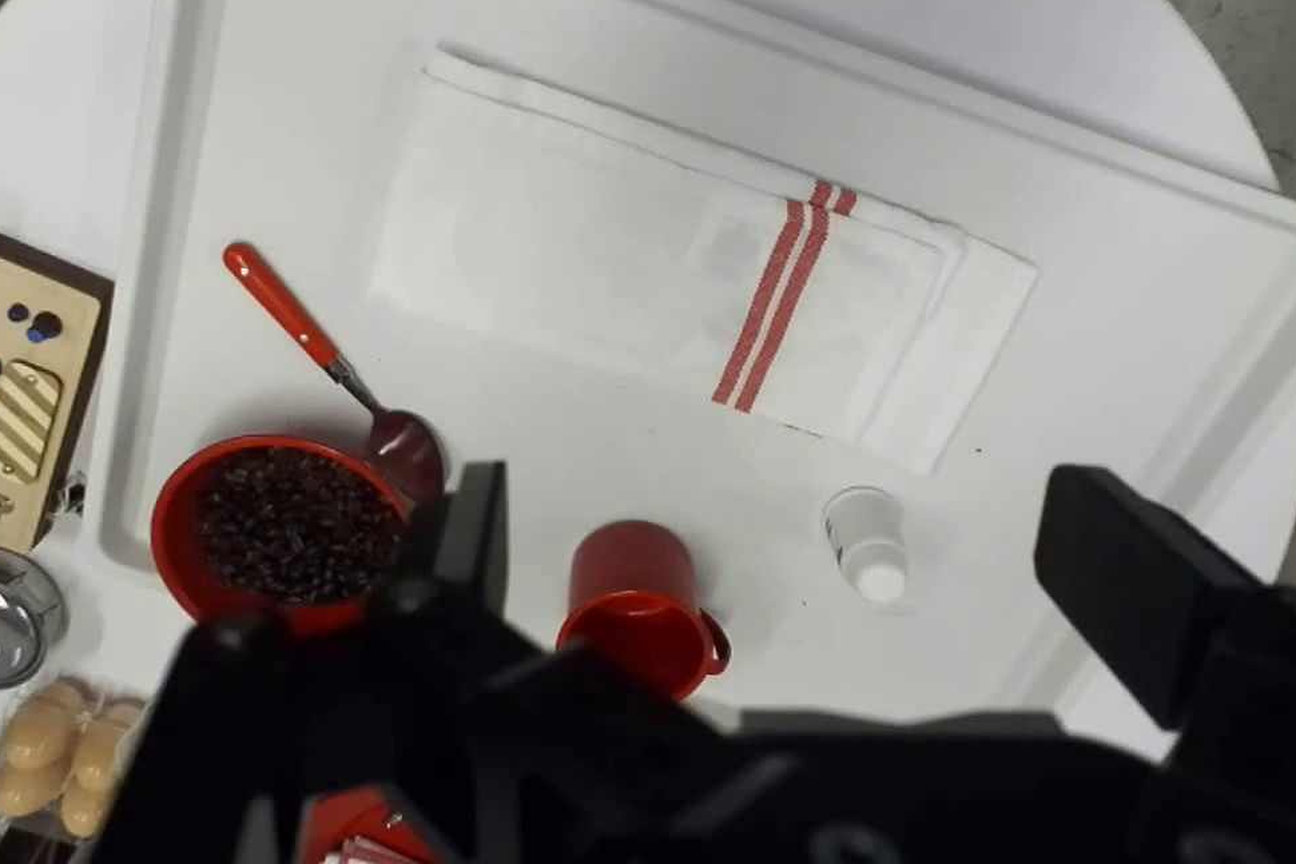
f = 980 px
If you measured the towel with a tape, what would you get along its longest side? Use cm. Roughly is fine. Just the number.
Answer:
36
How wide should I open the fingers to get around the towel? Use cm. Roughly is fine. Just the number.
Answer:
14
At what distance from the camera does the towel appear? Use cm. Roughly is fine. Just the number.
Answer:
55
